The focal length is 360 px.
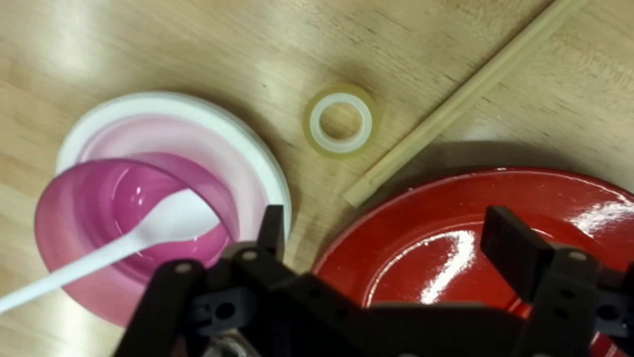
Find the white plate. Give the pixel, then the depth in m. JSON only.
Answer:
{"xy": [163, 106], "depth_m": 0.211}

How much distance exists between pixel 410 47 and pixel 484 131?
0.07 meters

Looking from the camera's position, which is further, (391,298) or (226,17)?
(391,298)

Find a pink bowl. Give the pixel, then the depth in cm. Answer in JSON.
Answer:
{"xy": [92, 198], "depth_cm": 23.5}

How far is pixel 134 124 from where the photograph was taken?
0.721ft

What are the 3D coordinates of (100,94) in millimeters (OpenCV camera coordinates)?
(-141, -55, 237)

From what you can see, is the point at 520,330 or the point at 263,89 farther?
the point at 263,89

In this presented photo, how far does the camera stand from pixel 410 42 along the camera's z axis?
20.7 centimetres

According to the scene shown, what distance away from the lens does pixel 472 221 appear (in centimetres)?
23.4

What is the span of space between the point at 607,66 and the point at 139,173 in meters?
0.29

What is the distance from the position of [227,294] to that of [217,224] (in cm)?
14.2

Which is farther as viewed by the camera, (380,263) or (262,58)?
(380,263)

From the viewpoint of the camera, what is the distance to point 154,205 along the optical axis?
249 mm

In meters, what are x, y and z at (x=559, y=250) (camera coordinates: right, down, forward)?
(0.079, 0.023, 0.118)

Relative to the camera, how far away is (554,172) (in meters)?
0.20

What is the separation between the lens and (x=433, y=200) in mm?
223

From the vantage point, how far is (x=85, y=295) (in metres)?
0.24

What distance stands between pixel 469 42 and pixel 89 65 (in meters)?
0.23

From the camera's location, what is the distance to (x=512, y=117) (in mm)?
217

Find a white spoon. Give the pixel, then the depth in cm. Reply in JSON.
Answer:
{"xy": [173, 217], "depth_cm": 23.2}
